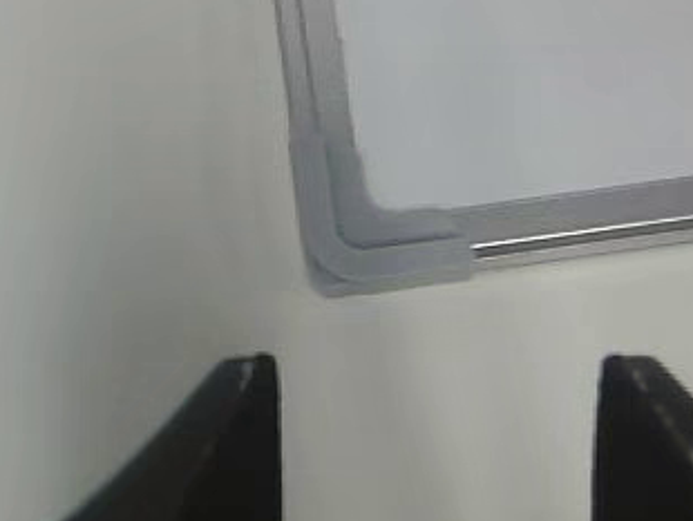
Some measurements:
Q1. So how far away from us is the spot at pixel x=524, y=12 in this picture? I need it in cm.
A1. The spot at pixel x=524, y=12 sits about 34.2 centimetres away.

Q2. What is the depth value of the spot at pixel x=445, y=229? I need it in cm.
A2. Approximately 32.6 centimetres.

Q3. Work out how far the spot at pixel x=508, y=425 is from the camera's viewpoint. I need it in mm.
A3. 315 millimetres or so.

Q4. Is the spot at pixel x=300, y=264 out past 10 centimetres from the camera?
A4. Yes.

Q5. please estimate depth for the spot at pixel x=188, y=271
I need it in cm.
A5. Looks like 33.0 centimetres.

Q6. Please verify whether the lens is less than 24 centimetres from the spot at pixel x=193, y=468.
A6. Yes.

